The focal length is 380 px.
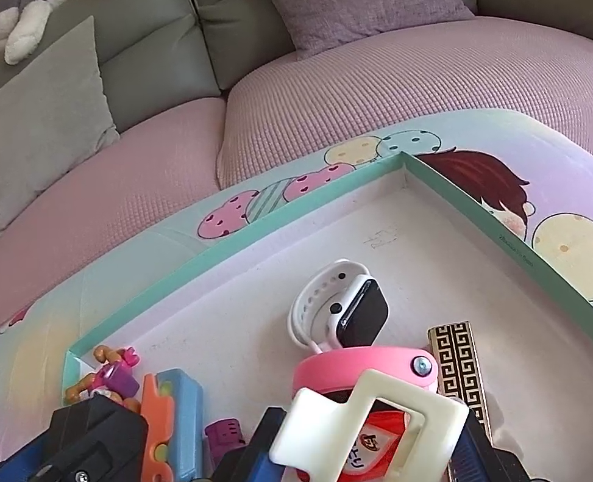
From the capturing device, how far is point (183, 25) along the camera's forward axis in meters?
0.821

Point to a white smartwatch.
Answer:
(344, 305)

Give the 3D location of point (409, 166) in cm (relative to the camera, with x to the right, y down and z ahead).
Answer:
(7.6, -5.4, 25.1)

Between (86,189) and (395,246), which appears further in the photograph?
(86,189)

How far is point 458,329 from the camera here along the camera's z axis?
0.157 m

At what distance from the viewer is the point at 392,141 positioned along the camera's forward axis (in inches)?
12.96

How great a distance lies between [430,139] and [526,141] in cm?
8.6

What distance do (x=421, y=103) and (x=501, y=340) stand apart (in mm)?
343

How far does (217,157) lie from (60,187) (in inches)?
15.81

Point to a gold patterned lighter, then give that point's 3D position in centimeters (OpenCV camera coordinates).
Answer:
(459, 368), at (7.0, 5.4, 14.3)

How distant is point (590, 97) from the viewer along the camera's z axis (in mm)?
404

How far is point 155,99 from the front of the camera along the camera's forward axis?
0.824 metres

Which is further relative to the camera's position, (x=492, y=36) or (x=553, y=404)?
(x=492, y=36)

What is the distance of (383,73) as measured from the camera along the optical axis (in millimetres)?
484

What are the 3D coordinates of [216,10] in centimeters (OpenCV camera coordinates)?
(-22.2, -58.2, 80.1)

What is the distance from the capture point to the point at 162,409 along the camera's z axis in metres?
0.179

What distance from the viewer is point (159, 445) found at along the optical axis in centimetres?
16.5

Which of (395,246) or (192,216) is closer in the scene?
(395,246)

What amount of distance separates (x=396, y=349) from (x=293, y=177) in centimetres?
23.3
